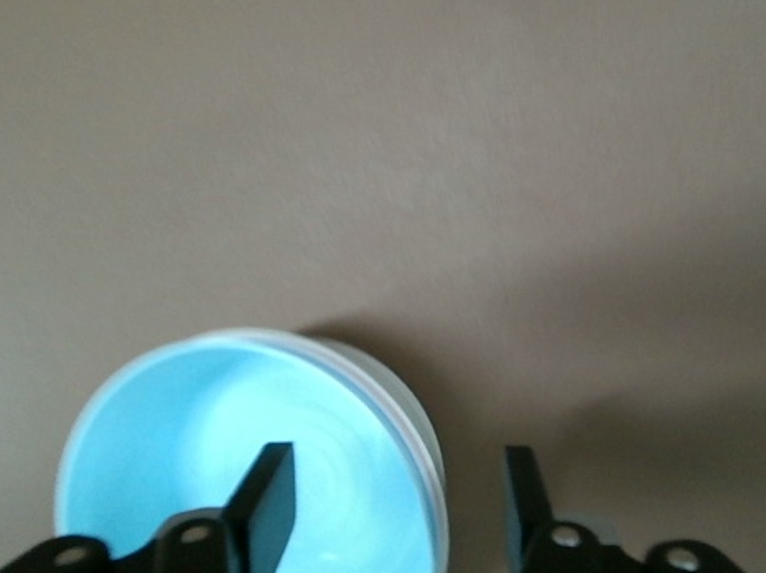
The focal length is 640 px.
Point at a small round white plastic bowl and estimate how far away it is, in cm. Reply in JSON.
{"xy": [170, 433], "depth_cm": 21.8}
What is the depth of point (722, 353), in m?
0.209
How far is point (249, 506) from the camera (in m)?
0.126
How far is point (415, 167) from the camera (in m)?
0.232
